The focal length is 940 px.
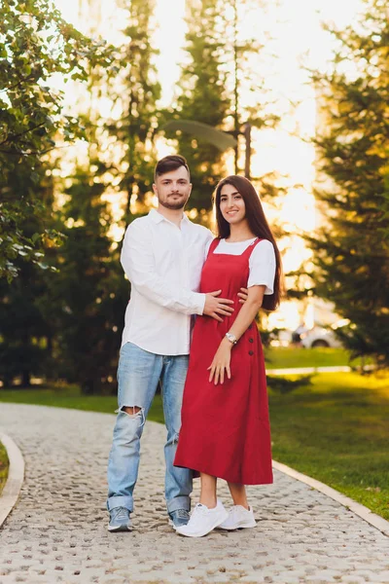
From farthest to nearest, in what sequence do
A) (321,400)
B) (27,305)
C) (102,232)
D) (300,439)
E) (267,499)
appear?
1. (27,305)
2. (102,232)
3. (321,400)
4. (300,439)
5. (267,499)

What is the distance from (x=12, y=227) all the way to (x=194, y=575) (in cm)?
369

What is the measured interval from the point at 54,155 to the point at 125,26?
5.00 meters

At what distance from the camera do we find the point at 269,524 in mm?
5934

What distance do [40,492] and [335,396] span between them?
44.4 feet

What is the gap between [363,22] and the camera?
14.9m

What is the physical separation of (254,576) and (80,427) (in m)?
8.76

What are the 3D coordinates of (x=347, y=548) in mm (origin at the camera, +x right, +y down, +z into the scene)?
(849, 1421, 5191)

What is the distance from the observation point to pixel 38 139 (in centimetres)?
727

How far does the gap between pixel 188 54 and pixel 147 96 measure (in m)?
3.99

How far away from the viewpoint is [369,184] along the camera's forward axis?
1441 centimetres

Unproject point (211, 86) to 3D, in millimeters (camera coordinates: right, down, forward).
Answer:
(379, -4584, 20859)

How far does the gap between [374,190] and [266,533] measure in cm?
949

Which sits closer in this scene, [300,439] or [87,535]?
[87,535]

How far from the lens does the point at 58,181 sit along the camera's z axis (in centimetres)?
2859

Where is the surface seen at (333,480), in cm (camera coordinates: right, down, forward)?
(125, 170, 845)

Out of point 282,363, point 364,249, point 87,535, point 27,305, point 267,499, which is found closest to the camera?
point 87,535

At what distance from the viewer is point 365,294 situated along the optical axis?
15859 mm

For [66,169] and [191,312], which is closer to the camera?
[191,312]

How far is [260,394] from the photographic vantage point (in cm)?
567

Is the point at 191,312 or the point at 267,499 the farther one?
the point at 267,499

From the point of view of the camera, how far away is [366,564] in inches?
189

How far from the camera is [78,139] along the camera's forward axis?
749 cm
